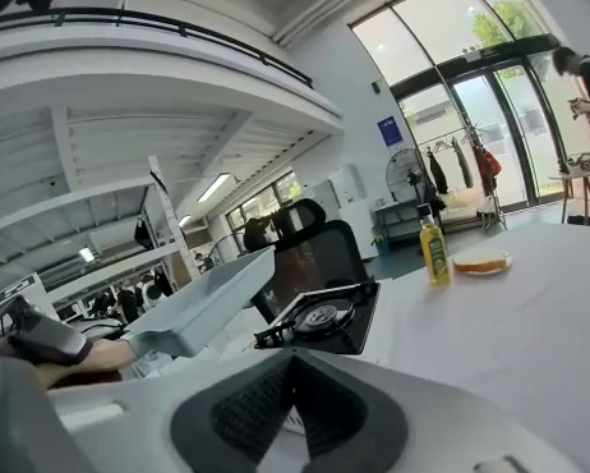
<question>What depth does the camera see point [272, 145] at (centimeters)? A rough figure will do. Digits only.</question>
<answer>366</answer>
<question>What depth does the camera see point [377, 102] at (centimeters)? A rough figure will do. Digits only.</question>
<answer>301</answer>
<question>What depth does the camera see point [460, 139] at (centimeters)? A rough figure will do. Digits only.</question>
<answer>247</answer>
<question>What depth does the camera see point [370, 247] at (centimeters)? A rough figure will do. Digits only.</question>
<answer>330</answer>
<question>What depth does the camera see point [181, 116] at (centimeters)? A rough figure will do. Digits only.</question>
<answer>183</answer>
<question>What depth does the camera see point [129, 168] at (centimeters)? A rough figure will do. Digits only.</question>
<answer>213</answer>
